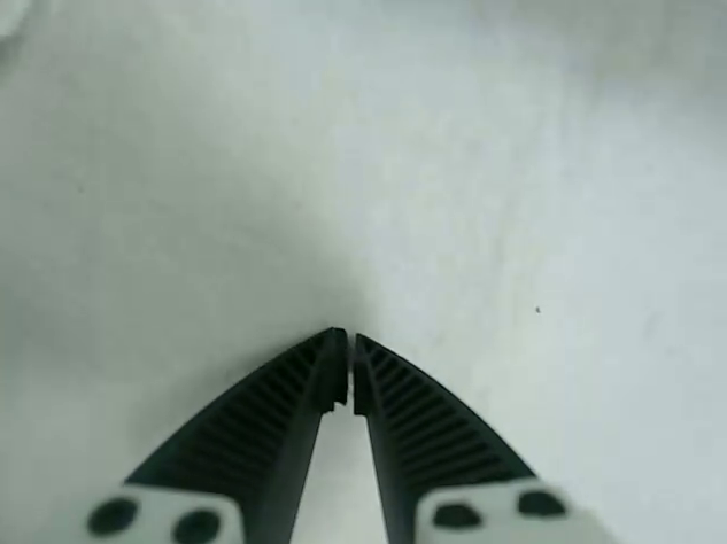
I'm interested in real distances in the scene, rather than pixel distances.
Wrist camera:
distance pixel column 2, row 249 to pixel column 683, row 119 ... 15 centimetres
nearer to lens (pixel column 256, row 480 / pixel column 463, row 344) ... pixel column 256, row 480
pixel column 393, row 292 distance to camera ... 12 centimetres
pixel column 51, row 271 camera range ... 11 centimetres
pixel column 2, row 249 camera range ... 11 centimetres
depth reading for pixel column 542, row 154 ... 12 centimetres
